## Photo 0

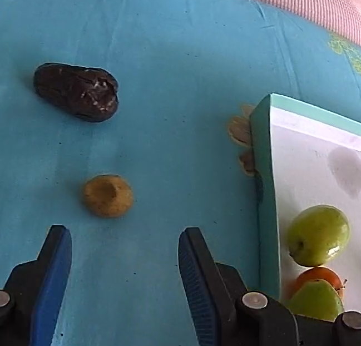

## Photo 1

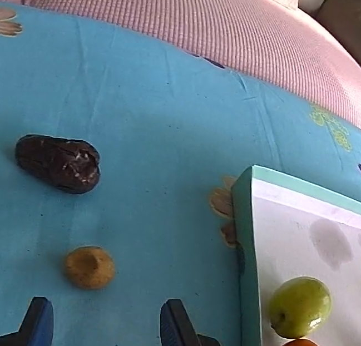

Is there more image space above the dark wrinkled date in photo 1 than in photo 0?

yes

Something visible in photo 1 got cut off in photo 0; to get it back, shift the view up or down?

up

